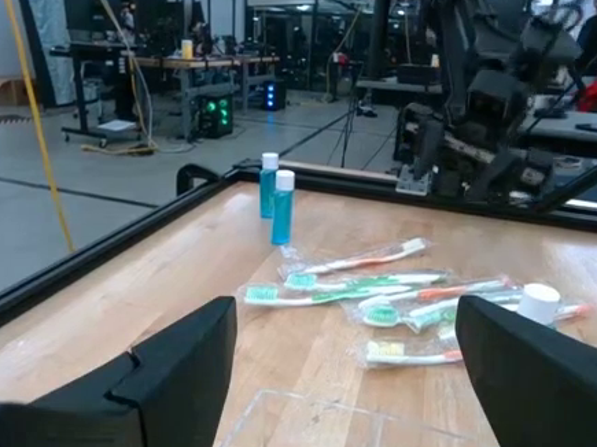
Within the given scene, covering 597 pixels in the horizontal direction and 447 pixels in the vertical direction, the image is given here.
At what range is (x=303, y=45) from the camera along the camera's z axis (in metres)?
5.950

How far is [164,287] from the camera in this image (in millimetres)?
458

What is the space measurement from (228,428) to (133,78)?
509.2cm

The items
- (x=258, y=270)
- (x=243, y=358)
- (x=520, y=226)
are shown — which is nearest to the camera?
(x=243, y=358)

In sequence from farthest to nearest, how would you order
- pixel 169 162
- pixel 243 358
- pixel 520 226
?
pixel 169 162 → pixel 520 226 → pixel 243 358

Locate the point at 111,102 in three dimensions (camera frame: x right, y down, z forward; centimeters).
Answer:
(-224.4, -145.7, 537.9)

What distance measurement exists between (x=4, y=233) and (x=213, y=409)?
3063 mm

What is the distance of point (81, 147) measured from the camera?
4.627 m

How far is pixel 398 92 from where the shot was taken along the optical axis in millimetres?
1345

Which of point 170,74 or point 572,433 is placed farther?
point 170,74

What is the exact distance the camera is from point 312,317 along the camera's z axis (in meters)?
0.421

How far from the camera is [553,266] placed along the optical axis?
0.549 m

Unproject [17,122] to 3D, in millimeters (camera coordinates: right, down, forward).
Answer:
(-3479, -1245, 5520)

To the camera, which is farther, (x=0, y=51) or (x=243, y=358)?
(x=0, y=51)

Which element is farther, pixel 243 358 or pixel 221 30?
pixel 221 30

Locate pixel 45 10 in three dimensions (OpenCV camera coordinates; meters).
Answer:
(-2.907, -2.454, 5.156)

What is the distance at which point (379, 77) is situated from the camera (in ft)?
4.633

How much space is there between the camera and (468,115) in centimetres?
51.9

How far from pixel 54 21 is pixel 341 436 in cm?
616.5

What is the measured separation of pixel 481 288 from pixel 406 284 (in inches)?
3.24

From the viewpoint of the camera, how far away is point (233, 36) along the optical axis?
219.82 inches

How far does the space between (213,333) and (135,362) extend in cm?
1.9
